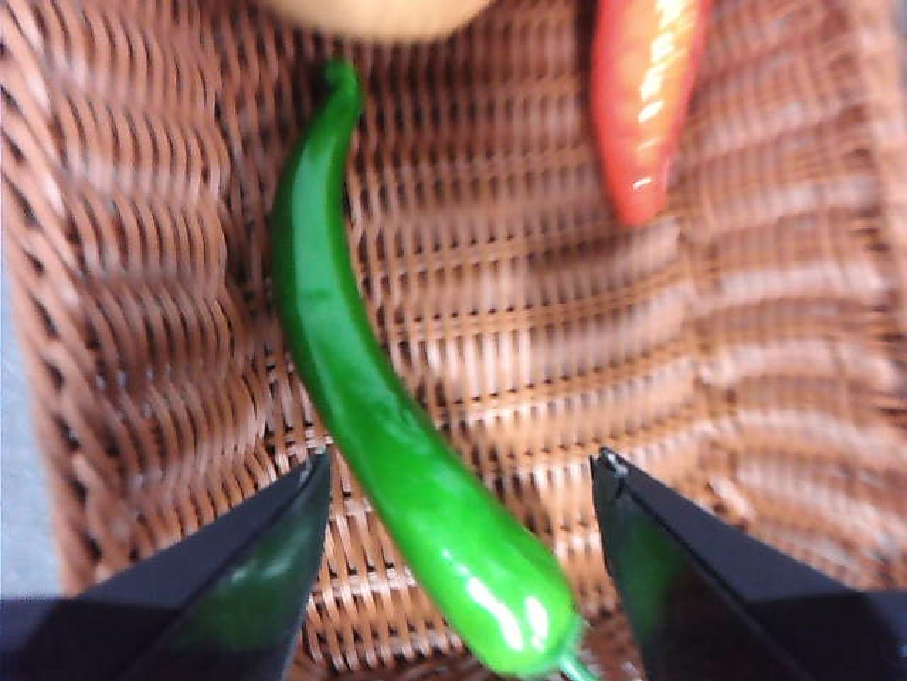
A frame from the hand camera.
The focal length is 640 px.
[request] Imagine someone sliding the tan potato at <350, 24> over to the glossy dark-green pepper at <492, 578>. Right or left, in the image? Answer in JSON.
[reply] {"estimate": "right"}
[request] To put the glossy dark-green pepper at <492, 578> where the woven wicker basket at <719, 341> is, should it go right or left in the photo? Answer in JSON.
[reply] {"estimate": "right"}
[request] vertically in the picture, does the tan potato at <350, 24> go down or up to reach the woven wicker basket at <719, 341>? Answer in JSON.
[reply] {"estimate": "down"}
